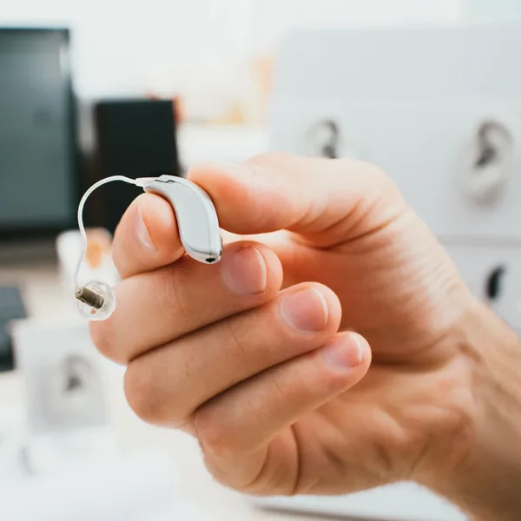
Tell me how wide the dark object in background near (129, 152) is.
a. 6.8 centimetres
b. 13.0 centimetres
b. 13.0 centimetres
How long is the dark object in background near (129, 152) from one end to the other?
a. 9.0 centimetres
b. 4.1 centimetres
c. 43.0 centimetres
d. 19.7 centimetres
d. 19.7 centimetres
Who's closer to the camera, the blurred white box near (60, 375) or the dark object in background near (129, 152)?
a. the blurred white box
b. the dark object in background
a. the blurred white box
